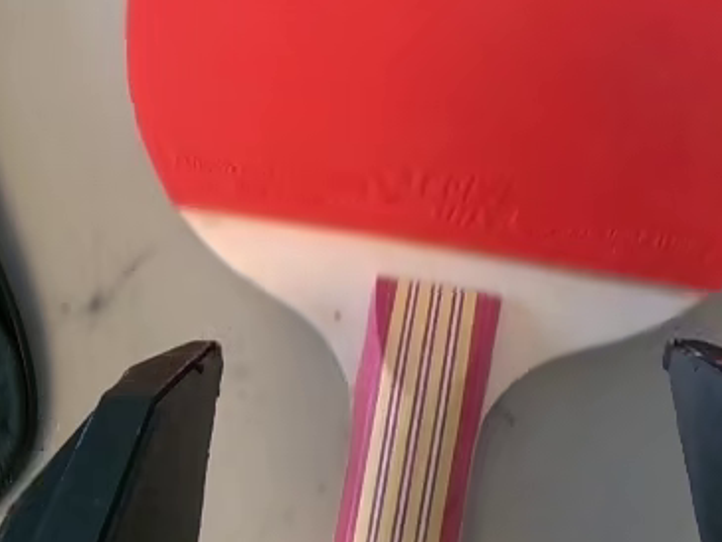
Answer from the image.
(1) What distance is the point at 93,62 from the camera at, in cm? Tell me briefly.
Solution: Looking through the camera, the point at 93,62 is about 17.5 centimetres away.
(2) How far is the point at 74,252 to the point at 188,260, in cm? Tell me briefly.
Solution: The 3D distance between the point at 74,252 and the point at 188,260 comes to 2.5 centimetres.
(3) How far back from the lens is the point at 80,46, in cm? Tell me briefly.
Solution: Measured from the camera, the point at 80,46 is 17.5 centimetres away.
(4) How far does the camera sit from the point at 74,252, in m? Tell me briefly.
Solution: From where the picture was taken, the point at 74,252 is about 0.171 metres away.
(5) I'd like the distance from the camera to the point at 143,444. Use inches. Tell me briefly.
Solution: The point at 143,444 lies at roughly 3.5 inches from the camera.
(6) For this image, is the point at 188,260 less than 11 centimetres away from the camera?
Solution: No.
